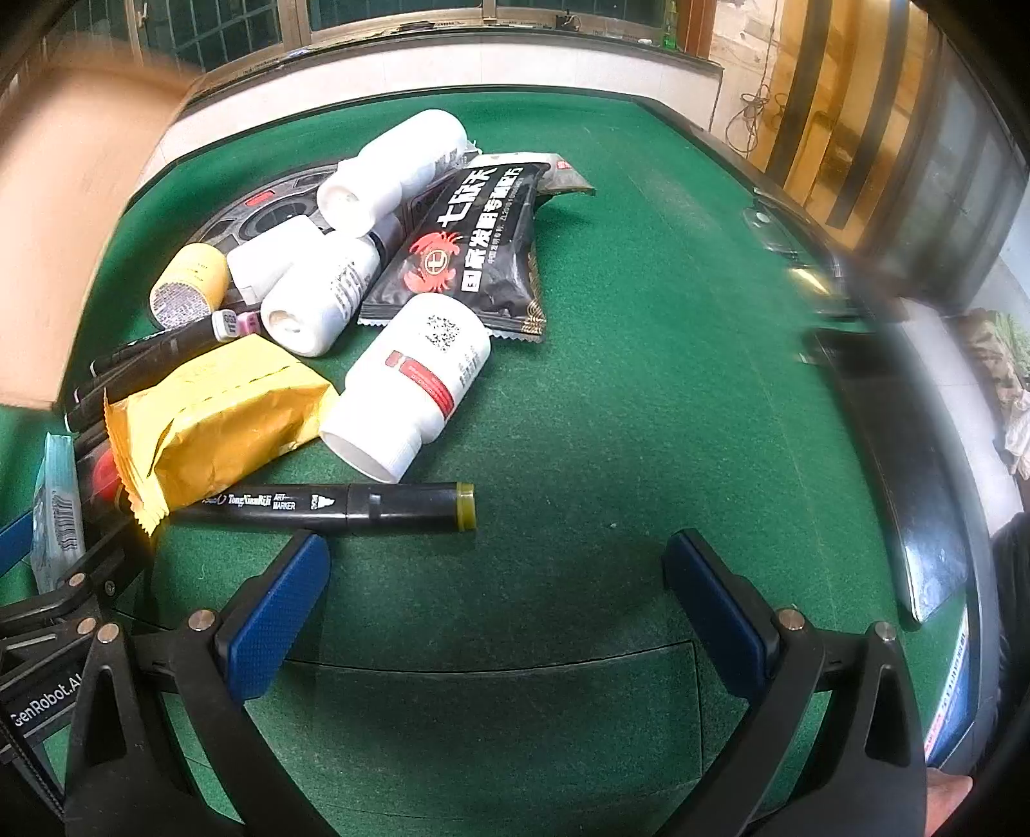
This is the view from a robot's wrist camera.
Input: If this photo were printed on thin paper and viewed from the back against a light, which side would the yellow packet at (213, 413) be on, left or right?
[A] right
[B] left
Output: A
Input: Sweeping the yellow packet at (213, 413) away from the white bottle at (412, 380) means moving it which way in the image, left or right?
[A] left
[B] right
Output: A
